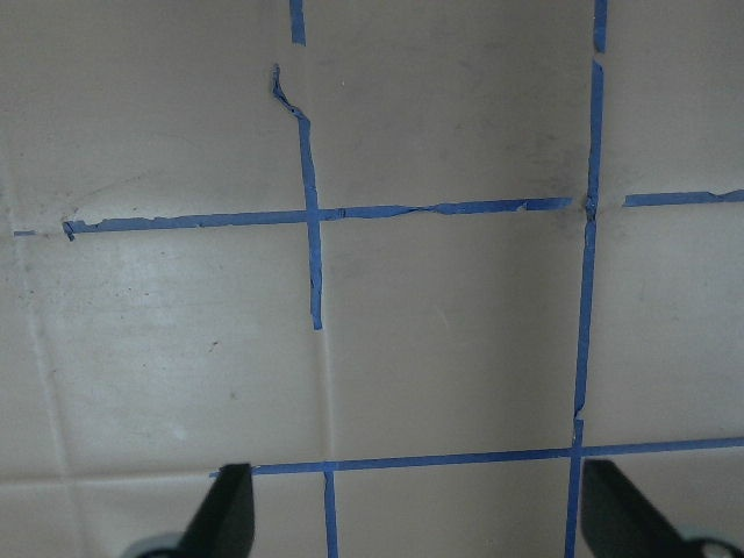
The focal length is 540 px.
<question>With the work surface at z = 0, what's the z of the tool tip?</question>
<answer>31.5 centimeters</answer>
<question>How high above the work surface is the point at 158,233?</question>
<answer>0.0 centimeters</answer>
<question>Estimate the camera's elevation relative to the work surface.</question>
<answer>45.5 centimeters</answer>
